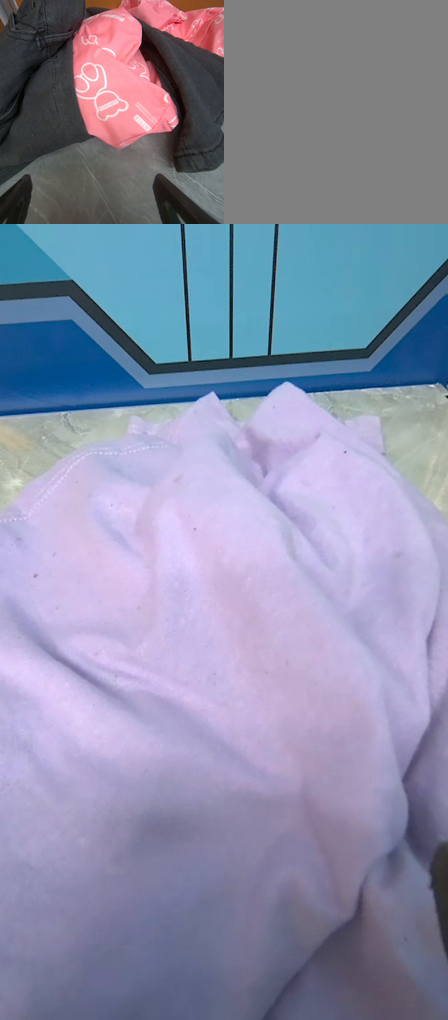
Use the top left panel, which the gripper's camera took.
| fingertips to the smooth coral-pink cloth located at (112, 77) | 0.092 m. |
